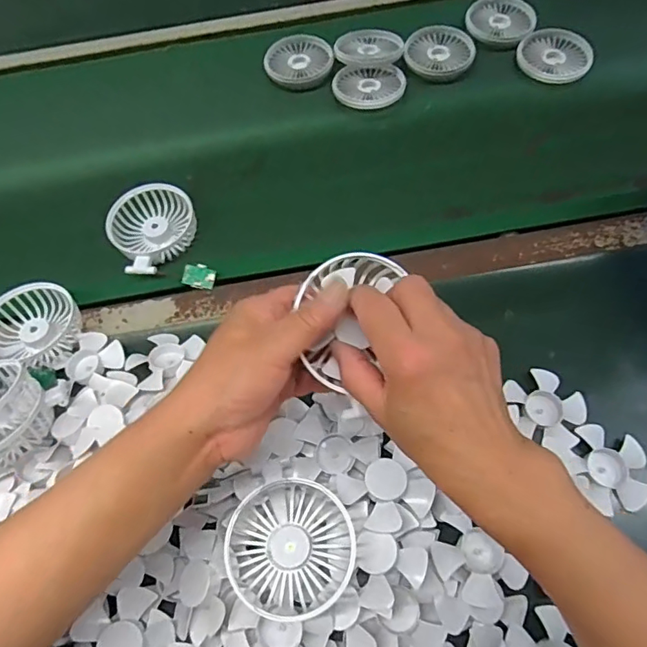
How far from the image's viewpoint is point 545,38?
634 millimetres

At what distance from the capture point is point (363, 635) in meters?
0.352

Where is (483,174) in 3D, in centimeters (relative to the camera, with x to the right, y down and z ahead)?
(18.2, -16.9, 56.6)

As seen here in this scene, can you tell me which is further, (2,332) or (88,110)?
(88,110)

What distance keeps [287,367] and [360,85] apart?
47.1 centimetres

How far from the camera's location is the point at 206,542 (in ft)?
1.268

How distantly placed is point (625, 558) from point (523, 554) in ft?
0.186

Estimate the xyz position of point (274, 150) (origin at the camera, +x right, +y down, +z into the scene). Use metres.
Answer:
(-0.058, -0.202, 0.586)

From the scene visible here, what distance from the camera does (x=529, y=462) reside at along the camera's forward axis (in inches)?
10.38

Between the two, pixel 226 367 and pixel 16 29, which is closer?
pixel 226 367

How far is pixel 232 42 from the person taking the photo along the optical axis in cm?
66.9

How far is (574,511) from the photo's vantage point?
0.261 m

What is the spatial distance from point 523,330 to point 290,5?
559mm

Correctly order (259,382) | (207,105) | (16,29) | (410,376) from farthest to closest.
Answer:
(16,29) > (207,105) > (259,382) > (410,376)

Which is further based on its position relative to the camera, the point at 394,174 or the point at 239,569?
the point at 394,174

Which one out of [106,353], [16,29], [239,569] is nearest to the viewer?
[239,569]

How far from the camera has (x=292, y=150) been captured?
58.5cm

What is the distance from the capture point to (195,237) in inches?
21.37

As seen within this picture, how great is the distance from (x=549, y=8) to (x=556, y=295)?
17.15 inches

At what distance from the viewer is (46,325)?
0.487m

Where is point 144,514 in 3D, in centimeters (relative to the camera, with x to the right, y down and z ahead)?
(-10.0, 10.7, 28.0)

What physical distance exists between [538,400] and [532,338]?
0.062m

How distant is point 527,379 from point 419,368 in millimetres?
241
